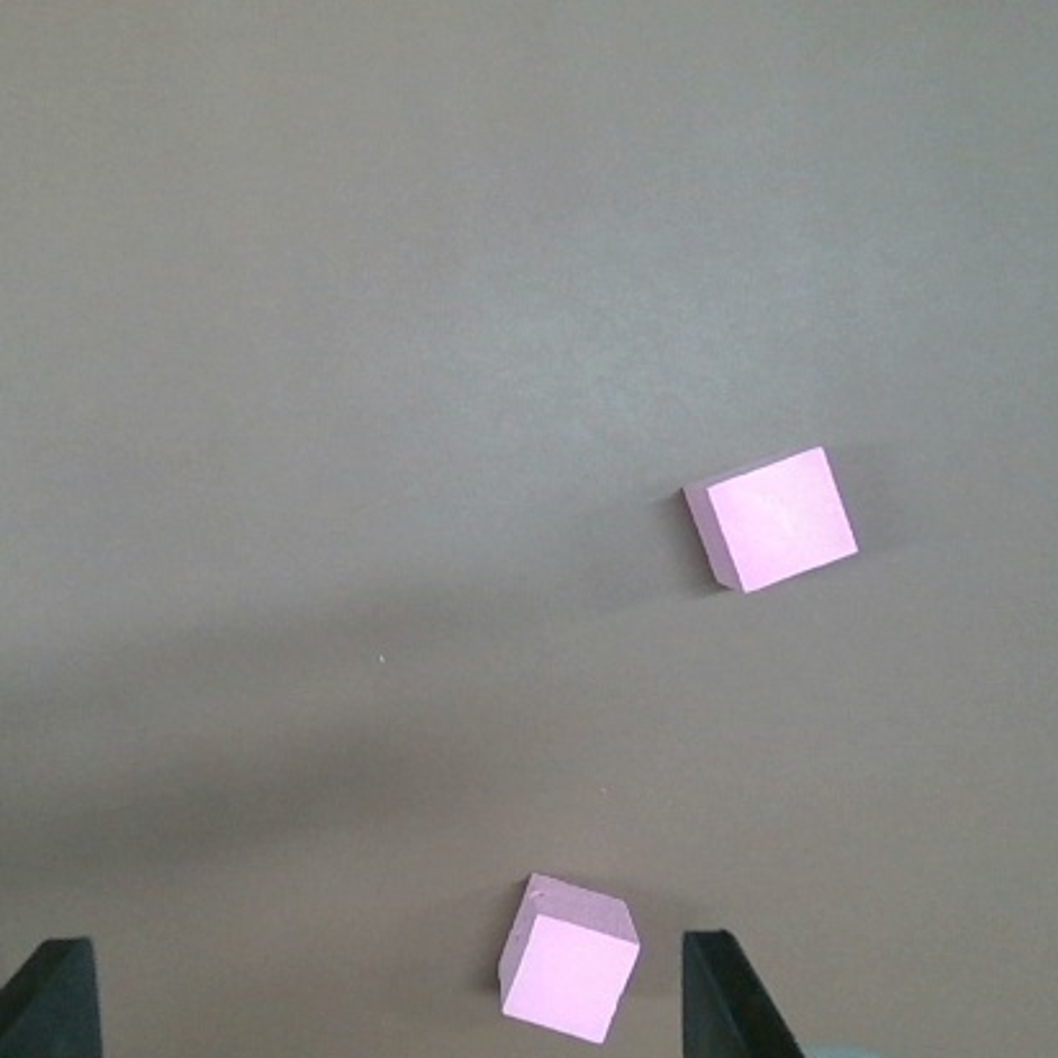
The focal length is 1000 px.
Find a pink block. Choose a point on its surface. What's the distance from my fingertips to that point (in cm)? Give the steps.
Where the fingertips would meet: at (392, 946), depth ≈ 16.4 cm
Pink block: at (573, 946), depth ≈ 53.8 cm
Forward = object depth - fingertip depth = 53.8 - 16.4 = 37.4 cm
Right of the fingertips ≈ 7.4 cm
Down from the fingertips ≈ 13.7 cm
Total distance = sqrt(forward^2 + right^2 + down^2) = sqrt(37.4^2 + 7.4^2 + 13.7^2) = 40.5 cm
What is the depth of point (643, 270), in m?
0.56
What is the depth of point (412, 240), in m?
0.56
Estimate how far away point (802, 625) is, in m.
0.58
